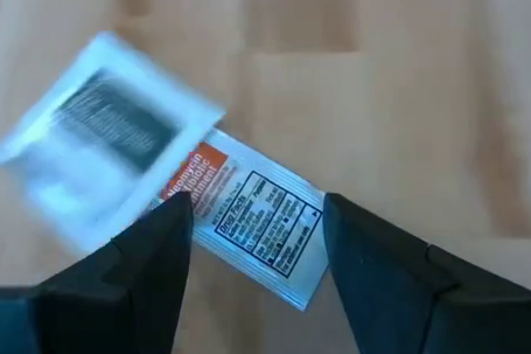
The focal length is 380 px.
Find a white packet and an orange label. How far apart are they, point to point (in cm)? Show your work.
White packet: pixel (98, 145), depth ≈ 11.5 cm
Orange label: pixel (198, 169), depth ≈ 11.2 cm
Gap across the image ≈ 3.2 cm
Depth gap = 11.5 − 11.2 = 0.3 cm
Distance = √(gap across the image² + depth gap²) = √(3.2² + 0.3²) = 3.2 cm
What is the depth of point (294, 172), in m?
0.11
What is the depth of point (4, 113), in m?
0.12
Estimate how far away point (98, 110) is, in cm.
11.8
